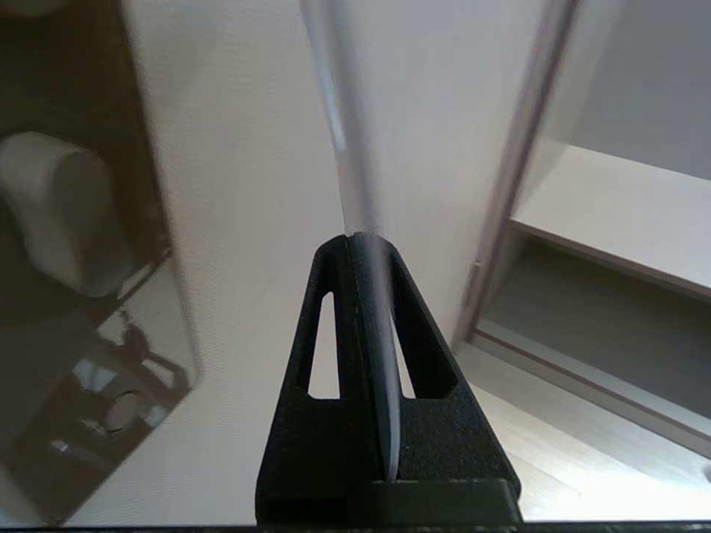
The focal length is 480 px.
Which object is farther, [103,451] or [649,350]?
[649,350]

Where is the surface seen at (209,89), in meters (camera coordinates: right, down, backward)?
(-0.063, -0.076, -0.202)

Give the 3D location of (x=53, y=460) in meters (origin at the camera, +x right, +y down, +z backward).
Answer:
(-0.124, 0.080, -0.186)

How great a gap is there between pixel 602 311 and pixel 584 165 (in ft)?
1.260

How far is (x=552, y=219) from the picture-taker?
1.056 m

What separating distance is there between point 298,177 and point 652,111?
1.235m

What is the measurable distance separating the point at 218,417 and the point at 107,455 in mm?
82

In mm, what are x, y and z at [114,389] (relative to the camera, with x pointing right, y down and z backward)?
(-107, 55, -204)

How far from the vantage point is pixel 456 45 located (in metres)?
0.475

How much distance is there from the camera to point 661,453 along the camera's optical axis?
1091 millimetres

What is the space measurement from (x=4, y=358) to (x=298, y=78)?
19.0 cm

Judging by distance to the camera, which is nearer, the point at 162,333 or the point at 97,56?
the point at 97,56

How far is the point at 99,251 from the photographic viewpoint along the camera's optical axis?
0.550 ft

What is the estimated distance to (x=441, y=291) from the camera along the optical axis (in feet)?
2.686

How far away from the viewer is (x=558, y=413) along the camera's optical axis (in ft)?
3.760

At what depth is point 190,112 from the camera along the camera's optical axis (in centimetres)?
19.6

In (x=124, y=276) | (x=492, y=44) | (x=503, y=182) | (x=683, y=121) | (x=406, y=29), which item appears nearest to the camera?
(x=124, y=276)

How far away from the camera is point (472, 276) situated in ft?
3.545

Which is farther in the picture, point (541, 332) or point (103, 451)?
point (541, 332)

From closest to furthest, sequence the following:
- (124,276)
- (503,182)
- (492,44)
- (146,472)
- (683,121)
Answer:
(124,276)
(146,472)
(492,44)
(503,182)
(683,121)

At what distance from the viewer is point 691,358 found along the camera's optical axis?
48.26 inches

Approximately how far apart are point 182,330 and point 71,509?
93 mm

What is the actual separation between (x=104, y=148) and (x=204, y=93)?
5.5 cm
